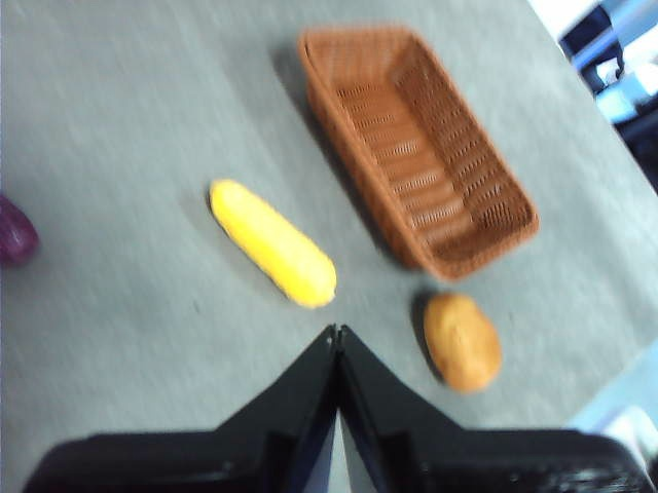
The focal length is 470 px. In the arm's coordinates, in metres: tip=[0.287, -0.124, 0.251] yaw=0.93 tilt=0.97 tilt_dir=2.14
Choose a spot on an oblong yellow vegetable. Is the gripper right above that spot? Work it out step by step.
Oblong yellow vegetable: pixel (280, 249)
Going straight down, the gripper lands at: (180, 446)
Gap right in the picture: about 0.047 m
Gap up in the picture: about 0.144 m
Picture right, in the arm's axes = (cos(yaw), sin(yaw)) = (cos(0.93), sin(0.93)) = (0.598, 0.802)
Picture up, in the arm's axes = (-sin(yaw), cos(yaw)) = (-0.802, 0.598)
Move = gap right * picture right + gap up * picture up = 0.047 * (0.598, 0.802) + 0.144 * (-0.802, 0.598) = (-0.087, 0.124) m
New position = tip + move = (0.287, -0.124) + (-0.087, 0.124) = (0.200, 0.000) m
Distance to move = sqrt((-0.087)^2 + 0.124^2) = 0.151 m
Lined up (within 0.02 m)? 0.151 >= 0.02, so no
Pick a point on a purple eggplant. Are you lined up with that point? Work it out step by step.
Purple eggplant: pixel (19, 238)
Going straight down, the gripper lands at: (180, 446)
Gap right in the picture: about -0.124 m
Gap up in the picture: about 0.113 m
Picture right, in the arm's axes = (cos(yaw), sin(yaw)) = (cos(0.93), sin(0.93)) = (0.598, 0.802)
Picture up, in the arm's axes = (-sin(yaw), cos(yaw)) = (-0.802, 0.598)
Move = gap right * picture right + gap up * picture up = -0.124 * (0.598, 0.802) + 0.113 * (-0.802, 0.598) = (-0.165, -0.032) m
New position = tip + move = (0.287, -0.124) + (-0.165, -0.032) = (0.122, -0.156) m
Distance to move = sqrt((-0.165)^2 + (-0.032)^2) = 0.168 m
Lined up (within 0.02 m)? 0.168 >= 0.02, so no
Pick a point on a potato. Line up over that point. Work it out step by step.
Potato: pixel (463, 341)
Going straight down, the gripper lands at: (180, 446)
Gap right in the picture: about 0.219 m
Gap up in the picture: about 0.089 m
Picture right, in the arm's axes = (cos(yaw), sin(yaw)) = (cos(0.93), sin(0.93)) = (0.598, 0.802)
Picture up, in the arm's axes = (-sin(yaw), cos(yaw)) = (-0.802, 0.598)
Move = gap right * picture right + gap up * picture up = 0.219 * (0.598, 0.802) + 0.089 * (-0.802, 0.598) = (0.060, 0.229) m
New position = tip + move = (0.287, -0.124) + (0.060, 0.229) = (0.347, 0.105) m
Distance to move = sqrt(0.060^2 + 0.229^2) = 0.237 m
Lined up to begin with (within 0.02 m)? 0.237 >= 0.02, so no
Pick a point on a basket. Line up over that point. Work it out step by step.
Basket: pixel (446, 202)
Going straight down, the gripper lands at: (180, 446)
Gap right in the picture: about 0.263 m
Gap up in the picture: about 0.277 m
Picture right, in the arm's axes = (cos(yaw), sin(yaw)) = (cos(0.93), sin(0.93)) = (0.598, 0.802)
Picture up, in the arm's axes = (-sin(yaw), cos(yaw)) = (-0.802, 0.598)
Move = gap right * picture right + gap up * picture up = 0.263 * (0.598, 0.802) + 0.277 * (-0.802, 0.598) = (-0.065, 0.377) m
New position = tip + move = (0.287, -0.124) + (-0.065, 0.377) = (0.222, 0.253) m
Distance to move = sqrt((-0.065)^2 + 0.377^2) = 0.383 m
Lined up to begin with (within 0.02 m)? 0.383 >= 0.02, so no
